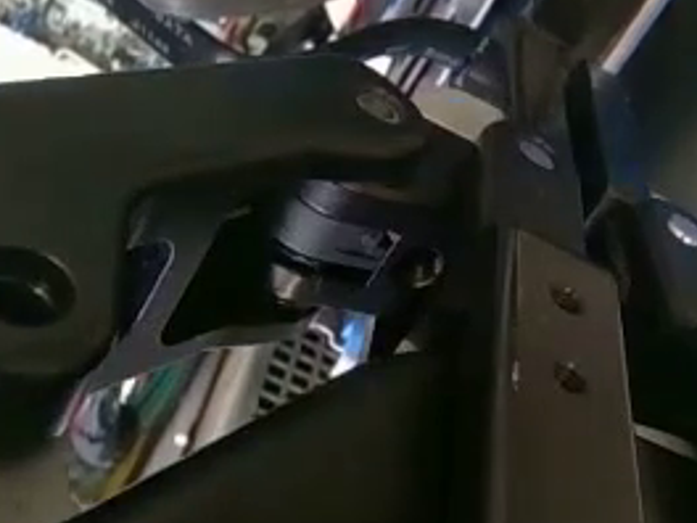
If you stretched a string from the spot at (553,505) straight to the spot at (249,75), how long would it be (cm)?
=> 5.4 centimetres
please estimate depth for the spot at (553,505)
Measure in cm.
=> 7.3 centimetres
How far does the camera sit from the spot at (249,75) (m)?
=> 0.106 metres
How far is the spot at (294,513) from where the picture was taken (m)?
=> 0.075 metres
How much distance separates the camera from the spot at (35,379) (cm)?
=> 7.2 centimetres
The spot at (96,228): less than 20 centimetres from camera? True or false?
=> True
